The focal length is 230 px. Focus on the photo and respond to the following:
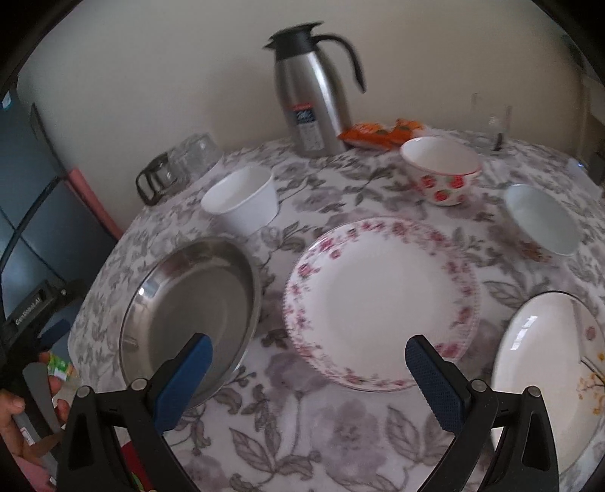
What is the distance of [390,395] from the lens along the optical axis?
0.521 ft

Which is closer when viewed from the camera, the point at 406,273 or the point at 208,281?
the point at 406,273

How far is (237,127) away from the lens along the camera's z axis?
1.826 feet

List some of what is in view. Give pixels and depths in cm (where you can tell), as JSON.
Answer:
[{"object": "steel thermos jug", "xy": [310, 91], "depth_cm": 31.4}, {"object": "small white bowl", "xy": [543, 220]}, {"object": "plain white bowl", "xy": [242, 201]}, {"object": "strawberry-patterned bowl", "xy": [441, 170]}, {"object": "pink-flowered plate", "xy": [382, 303], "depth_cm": 20.8}]

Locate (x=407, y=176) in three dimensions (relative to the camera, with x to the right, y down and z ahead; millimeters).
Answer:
(154, -139, 315)

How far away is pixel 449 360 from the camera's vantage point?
138mm

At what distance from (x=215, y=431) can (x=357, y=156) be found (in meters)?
0.456

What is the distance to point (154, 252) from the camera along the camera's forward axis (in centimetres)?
38.9

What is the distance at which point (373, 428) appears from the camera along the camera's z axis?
0.480ft

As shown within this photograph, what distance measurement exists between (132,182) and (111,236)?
565mm

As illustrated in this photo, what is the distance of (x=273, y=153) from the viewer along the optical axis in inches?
19.45

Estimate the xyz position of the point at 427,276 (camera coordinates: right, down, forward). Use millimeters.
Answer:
(119, 10, 208)

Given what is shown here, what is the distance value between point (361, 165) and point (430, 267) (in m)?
0.230

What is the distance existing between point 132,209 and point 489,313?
1.424m

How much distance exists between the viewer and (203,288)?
0.948 feet

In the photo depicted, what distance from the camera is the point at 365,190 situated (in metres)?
0.318

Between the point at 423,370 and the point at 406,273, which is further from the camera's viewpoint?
the point at 406,273

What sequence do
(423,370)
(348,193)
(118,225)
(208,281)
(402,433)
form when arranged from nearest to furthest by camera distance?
(423,370), (402,433), (208,281), (348,193), (118,225)
